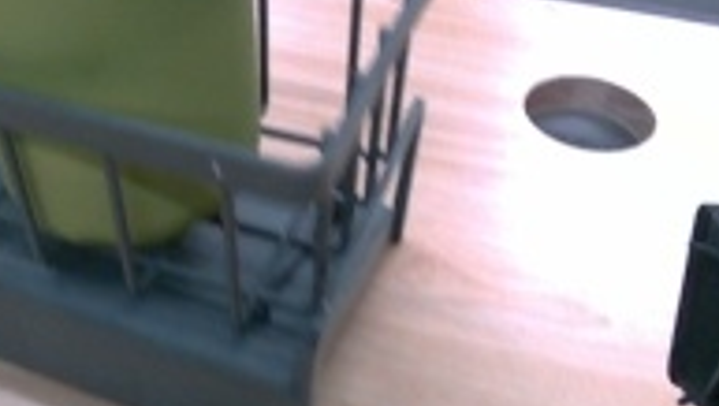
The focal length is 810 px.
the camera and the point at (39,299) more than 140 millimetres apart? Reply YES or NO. YES
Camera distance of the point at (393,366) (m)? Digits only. 0.240
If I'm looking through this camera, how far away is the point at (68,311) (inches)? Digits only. 7.9
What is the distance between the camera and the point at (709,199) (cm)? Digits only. 30.2
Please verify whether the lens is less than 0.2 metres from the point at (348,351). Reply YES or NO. NO
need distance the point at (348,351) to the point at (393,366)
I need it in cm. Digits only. 1.4
